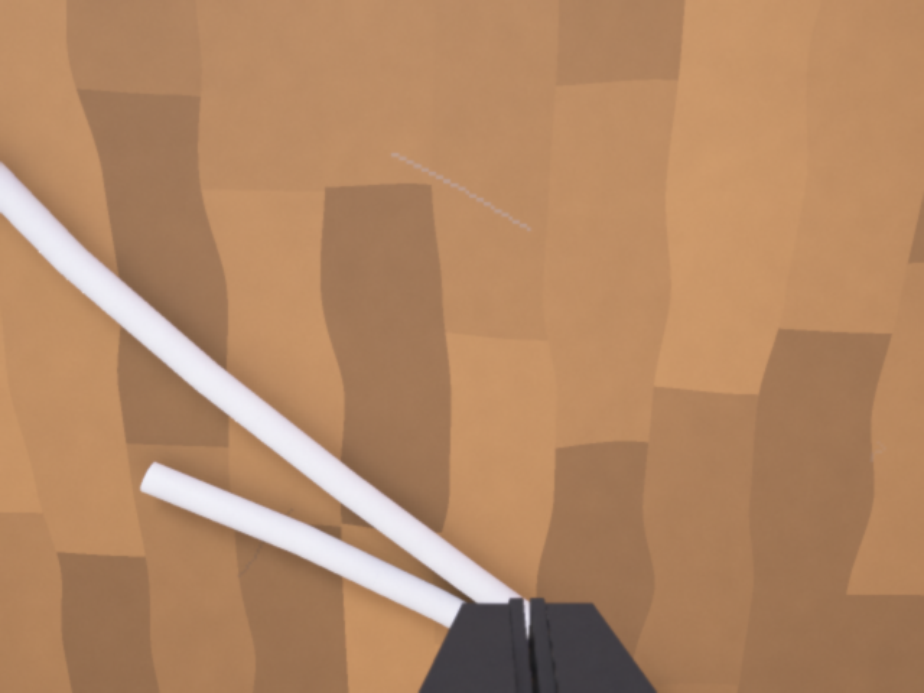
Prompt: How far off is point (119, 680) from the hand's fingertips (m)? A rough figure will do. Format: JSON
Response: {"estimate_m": 0.13}

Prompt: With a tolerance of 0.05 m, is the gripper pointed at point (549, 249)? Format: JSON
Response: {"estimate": true}

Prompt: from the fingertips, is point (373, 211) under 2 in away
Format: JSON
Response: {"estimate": false}

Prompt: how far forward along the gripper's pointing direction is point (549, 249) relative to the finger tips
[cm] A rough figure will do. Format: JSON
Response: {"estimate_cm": 7}

